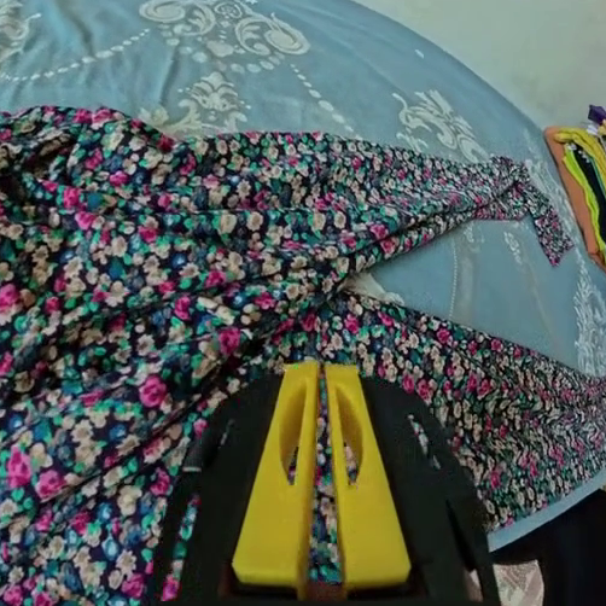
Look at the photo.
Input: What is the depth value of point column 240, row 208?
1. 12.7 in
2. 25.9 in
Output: 1
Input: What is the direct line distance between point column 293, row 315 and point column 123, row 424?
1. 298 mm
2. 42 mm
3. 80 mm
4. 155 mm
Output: 4
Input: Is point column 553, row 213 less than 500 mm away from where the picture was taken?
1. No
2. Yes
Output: 1
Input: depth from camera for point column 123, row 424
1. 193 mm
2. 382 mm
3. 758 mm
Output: 1
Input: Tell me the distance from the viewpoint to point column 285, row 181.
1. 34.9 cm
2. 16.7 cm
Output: 1
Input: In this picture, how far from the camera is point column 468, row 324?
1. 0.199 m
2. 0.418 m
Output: 2
